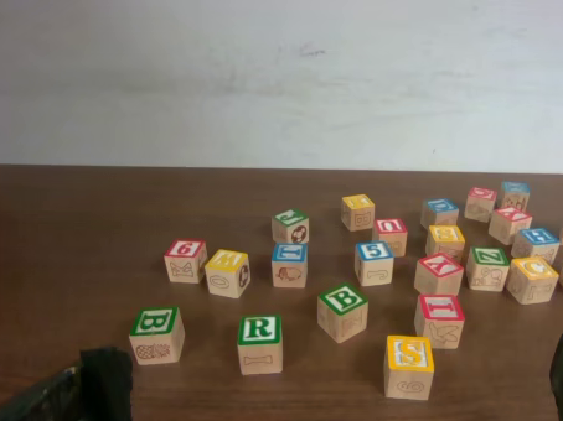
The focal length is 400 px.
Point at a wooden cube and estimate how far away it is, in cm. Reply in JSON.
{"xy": [440, 315], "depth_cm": 30.8}
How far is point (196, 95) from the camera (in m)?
0.581
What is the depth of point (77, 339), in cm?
32.3
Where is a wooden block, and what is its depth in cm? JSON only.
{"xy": [159, 329], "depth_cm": 29.1}
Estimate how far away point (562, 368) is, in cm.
8.7
